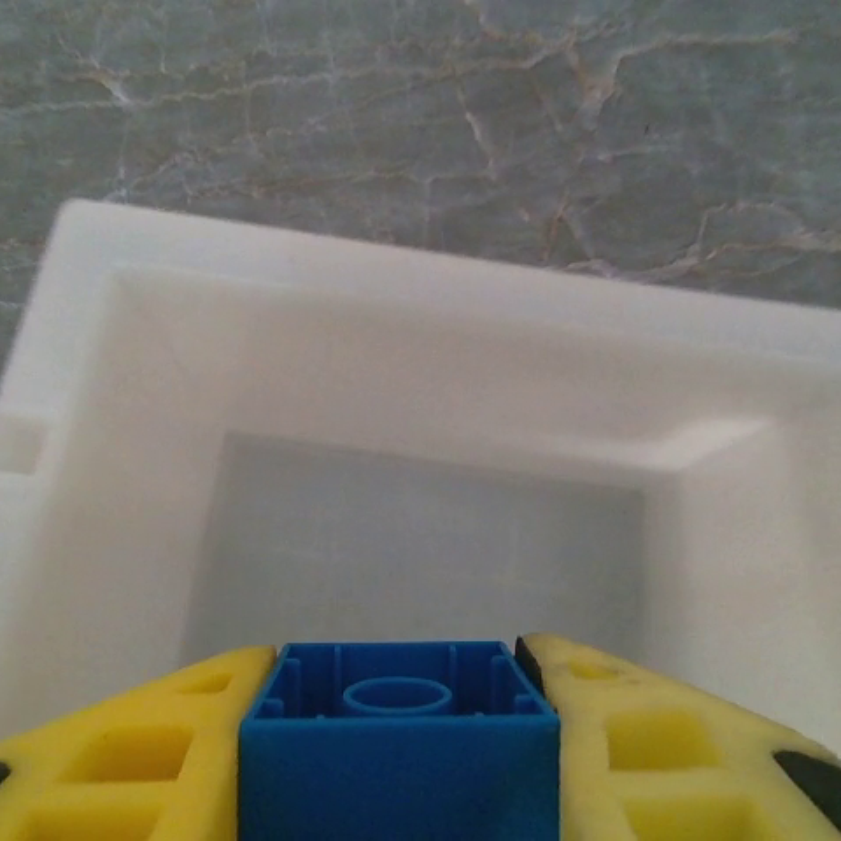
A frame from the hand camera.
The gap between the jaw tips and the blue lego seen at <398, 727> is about 3 cm.
